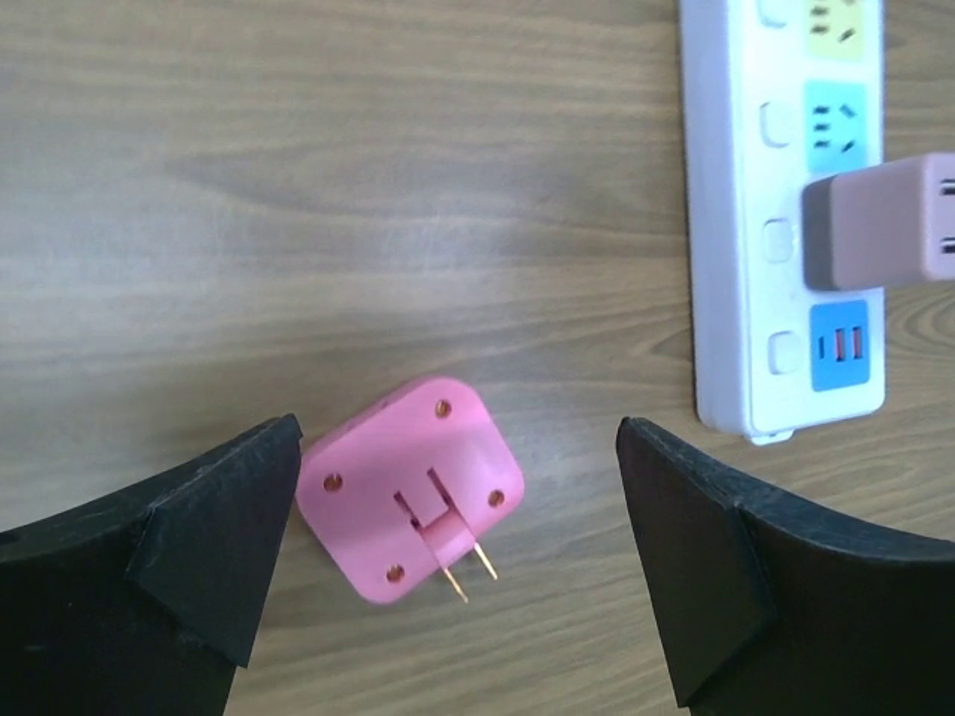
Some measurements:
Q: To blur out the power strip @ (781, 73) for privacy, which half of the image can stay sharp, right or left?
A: Left
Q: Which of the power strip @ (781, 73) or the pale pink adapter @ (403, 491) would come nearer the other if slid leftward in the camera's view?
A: The power strip
